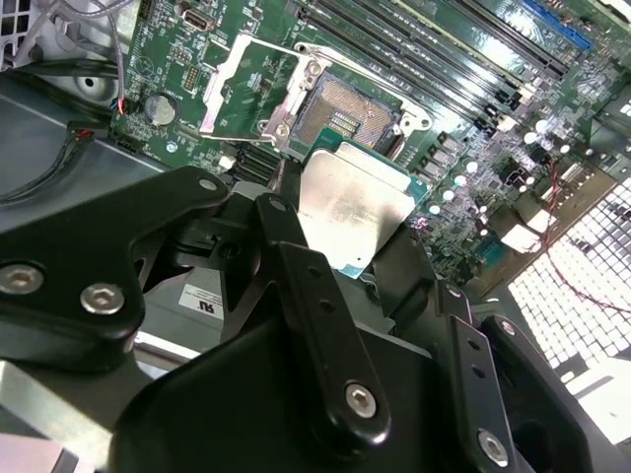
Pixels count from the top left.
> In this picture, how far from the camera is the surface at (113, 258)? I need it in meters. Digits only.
0.069
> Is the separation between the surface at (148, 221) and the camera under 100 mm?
yes
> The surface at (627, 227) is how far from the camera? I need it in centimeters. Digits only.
23.1
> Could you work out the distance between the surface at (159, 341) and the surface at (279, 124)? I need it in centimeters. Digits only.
15.7
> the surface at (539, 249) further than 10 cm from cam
yes
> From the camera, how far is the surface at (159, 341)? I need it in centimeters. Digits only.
17.4
